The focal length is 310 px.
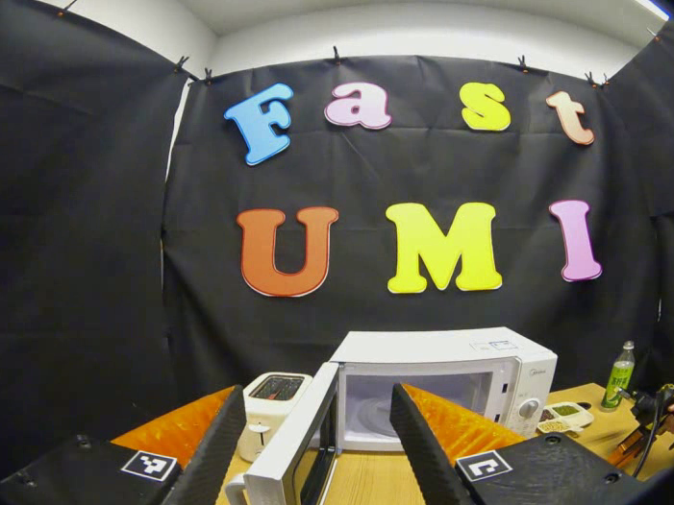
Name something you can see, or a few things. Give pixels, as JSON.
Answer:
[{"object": "microwave", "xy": [445, 379]}]

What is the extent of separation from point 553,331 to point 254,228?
3.205 feet

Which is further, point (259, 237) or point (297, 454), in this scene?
point (259, 237)

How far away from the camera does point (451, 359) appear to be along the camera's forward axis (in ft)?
1.468

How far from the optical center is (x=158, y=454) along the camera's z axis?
0.220 feet

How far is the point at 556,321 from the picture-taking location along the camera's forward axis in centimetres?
73.1

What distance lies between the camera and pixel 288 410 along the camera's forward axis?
42.6 cm

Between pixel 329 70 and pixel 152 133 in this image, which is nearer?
pixel 152 133

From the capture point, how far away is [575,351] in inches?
27.40

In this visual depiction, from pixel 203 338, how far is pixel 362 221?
2.087 ft

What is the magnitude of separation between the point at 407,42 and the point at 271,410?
1.474m

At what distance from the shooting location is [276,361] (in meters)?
0.832

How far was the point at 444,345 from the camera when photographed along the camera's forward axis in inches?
21.35

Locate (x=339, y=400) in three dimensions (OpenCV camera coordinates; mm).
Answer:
(6, 273, 445)

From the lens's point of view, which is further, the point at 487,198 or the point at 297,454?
the point at 487,198

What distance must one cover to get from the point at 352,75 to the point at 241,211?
698 mm

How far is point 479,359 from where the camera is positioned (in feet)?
1.426

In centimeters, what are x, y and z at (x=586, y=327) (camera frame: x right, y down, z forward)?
(78.4, 26.1, 70.3)
